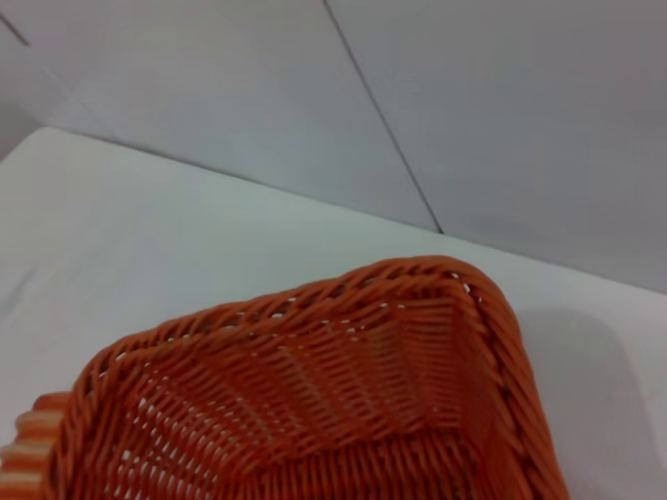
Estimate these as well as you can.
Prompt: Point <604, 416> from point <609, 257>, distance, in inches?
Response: 2.9 inches

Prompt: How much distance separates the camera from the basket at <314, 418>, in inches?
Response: 12.6 inches

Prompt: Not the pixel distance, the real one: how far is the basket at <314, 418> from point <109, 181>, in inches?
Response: 14.2 inches

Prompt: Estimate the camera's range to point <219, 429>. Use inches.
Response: 12.8 inches

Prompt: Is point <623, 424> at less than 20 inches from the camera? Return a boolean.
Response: true

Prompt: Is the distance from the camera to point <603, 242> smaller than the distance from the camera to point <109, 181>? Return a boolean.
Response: true

